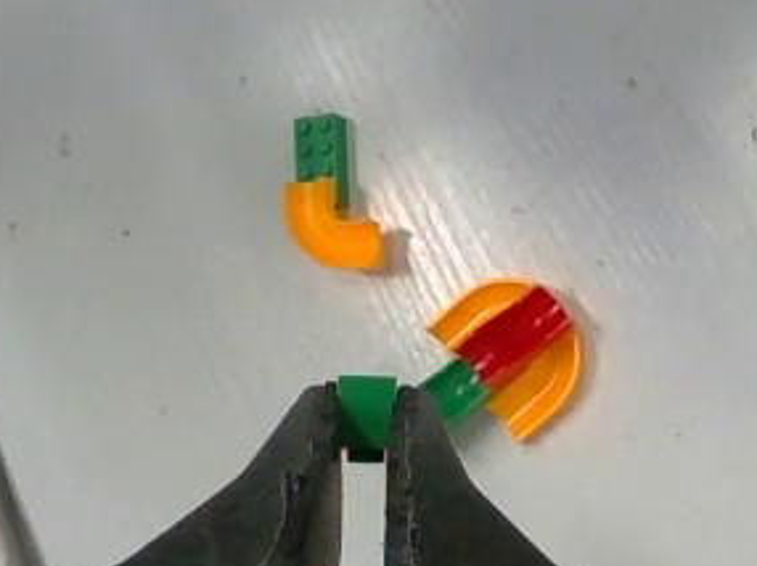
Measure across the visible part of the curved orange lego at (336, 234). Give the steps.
Real span ≈ 4.0 cm
Opposite edges: (289, 184), (369, 268)
Span in the image = √((369 − 289)² + (268 − 184)²) = 116 px
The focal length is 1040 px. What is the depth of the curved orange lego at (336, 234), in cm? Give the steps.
Depth = focal length × real span / span in the image = 1040 × 4.0 / 116 = 35.9 cm
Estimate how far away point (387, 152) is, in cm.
35.8
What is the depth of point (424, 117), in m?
0.354
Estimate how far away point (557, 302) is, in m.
0.317
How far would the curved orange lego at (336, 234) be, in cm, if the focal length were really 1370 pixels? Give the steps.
Depth = focal length × real span / span in the image = 1370 × 4.0 / 116 = 47.2 cm
